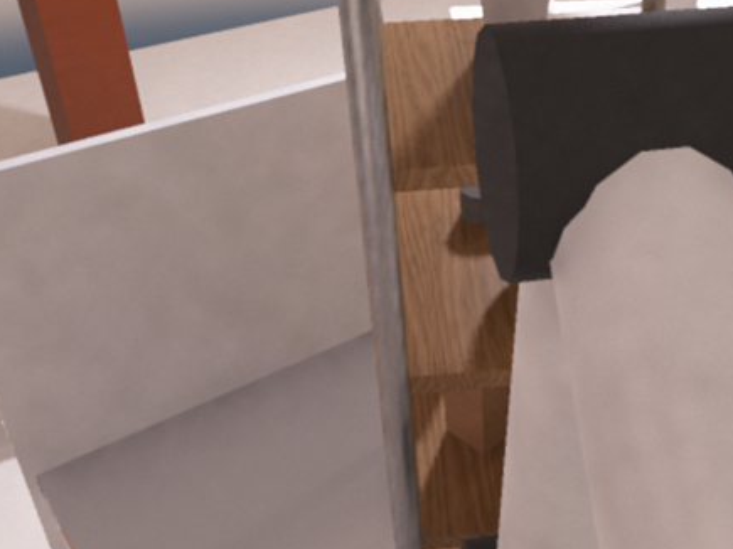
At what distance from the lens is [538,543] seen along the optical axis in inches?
18.73

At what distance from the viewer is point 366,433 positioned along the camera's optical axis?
1.028 meters

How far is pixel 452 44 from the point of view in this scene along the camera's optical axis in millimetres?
712

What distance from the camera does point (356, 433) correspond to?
3.377 feet

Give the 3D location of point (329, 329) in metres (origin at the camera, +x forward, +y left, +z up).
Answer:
(1.159, 0.045, -0.068)

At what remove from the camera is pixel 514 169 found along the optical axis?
26.9 centimetres

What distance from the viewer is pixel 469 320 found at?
2.125 ft

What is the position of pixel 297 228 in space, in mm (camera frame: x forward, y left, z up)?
(1070, 78, 54)

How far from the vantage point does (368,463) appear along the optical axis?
0.986 metres

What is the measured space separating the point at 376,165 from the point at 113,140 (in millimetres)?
482

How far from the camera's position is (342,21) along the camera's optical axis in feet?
1.547

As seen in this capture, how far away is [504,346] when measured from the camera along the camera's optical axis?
0.618 m

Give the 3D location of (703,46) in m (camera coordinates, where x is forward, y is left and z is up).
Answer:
(0.274, -0.105, 0.071)
